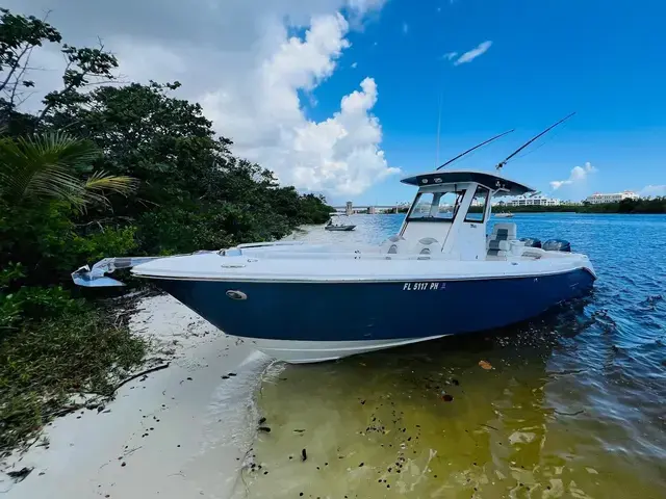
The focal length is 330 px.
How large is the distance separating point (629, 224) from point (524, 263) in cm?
4845

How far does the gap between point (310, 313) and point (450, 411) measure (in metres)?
1.99

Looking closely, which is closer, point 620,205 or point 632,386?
point 632,386

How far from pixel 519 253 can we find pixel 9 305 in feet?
27.2

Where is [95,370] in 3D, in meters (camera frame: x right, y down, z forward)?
(-2.80, 1.43, 3.94)

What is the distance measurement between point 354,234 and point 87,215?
23768mm

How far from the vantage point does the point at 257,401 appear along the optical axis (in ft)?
12.8

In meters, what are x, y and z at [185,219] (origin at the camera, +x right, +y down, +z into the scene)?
(-4.92, -0.99, 11.17)

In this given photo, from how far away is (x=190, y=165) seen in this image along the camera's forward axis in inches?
551

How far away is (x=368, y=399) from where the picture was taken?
159 inches

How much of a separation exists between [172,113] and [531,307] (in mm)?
15311

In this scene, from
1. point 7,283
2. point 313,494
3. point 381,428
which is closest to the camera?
point 313,494

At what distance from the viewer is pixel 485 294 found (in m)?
4.86

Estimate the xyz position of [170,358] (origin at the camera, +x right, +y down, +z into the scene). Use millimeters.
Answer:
(-2282, 1523, 4688)

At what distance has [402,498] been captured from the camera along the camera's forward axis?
2719mm

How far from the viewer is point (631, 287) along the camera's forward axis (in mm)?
10016

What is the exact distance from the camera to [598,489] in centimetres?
291

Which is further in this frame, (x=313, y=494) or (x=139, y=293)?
(x=139, y=293)

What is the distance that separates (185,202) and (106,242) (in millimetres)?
7336

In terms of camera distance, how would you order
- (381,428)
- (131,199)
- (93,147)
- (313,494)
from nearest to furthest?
(313,494), (381,428), (93,147), (131,199)

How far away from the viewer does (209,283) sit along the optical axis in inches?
144

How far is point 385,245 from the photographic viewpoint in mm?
5758
